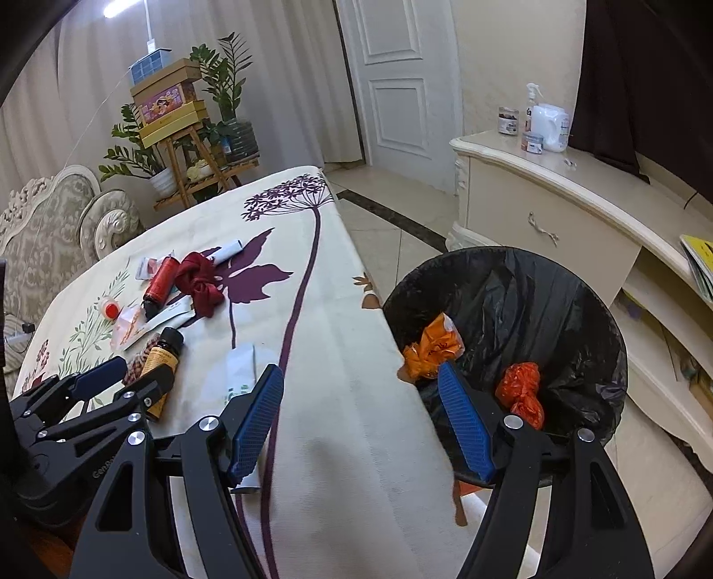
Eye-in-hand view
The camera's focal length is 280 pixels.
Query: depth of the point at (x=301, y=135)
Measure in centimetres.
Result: Somewhere near 171.3 cm.
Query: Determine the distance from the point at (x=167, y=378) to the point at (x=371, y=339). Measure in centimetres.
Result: Roughly 13.5 cm.
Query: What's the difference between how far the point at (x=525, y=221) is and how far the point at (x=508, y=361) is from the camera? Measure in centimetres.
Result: I'd say 41.1 cm.
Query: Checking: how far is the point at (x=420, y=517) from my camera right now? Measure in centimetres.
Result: The camera is 8.9 cm from the point at (x=420, y=517).
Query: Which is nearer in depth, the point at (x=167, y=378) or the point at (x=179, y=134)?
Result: I'd say the point at (x=167, y=378).
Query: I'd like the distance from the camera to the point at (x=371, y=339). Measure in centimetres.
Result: That's 15.9 cm.
